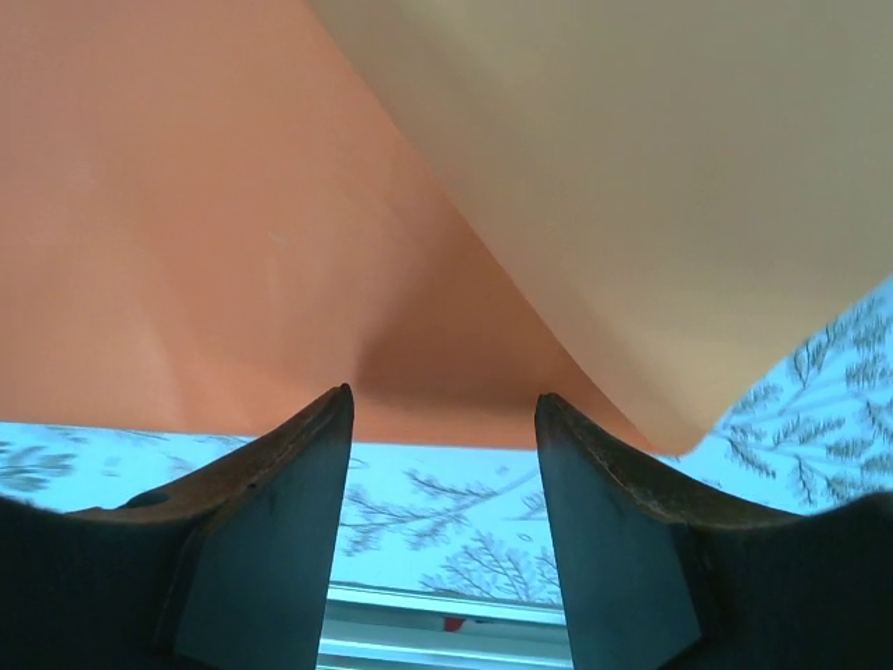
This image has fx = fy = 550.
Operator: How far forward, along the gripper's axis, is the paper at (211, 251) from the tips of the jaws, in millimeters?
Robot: ~49 mm
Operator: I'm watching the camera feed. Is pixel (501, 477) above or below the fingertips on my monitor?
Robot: below
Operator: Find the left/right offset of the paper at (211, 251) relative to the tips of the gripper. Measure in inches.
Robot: left 2.9 in
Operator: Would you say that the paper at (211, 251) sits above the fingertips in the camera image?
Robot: yes
